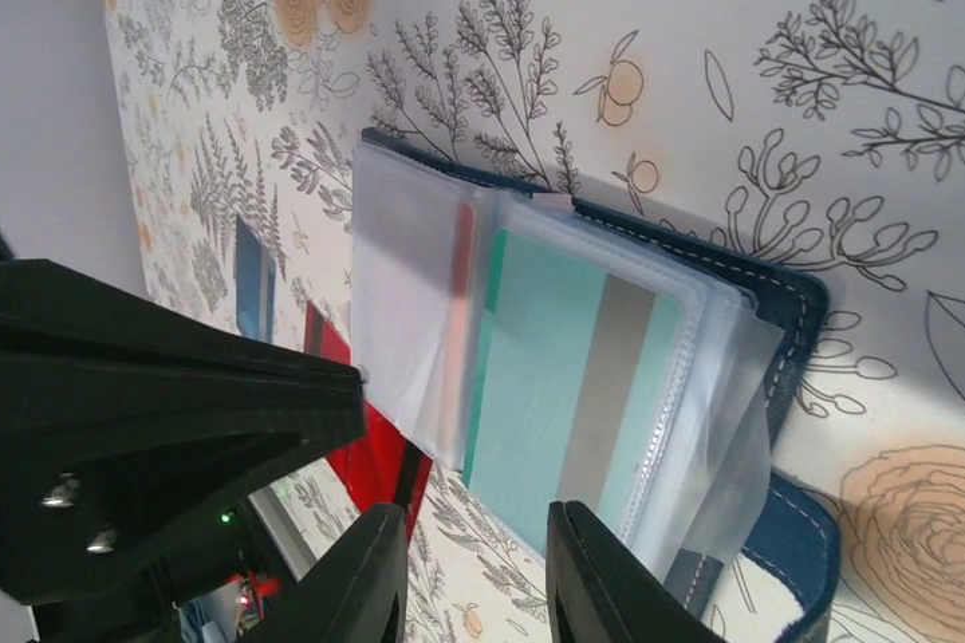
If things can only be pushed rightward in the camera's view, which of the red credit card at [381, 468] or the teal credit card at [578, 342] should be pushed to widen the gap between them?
the teal credit card
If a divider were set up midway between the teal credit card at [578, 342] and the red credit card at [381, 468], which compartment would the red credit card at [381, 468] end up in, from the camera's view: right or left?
left
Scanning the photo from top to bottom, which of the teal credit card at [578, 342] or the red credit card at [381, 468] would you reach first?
the teal credit card
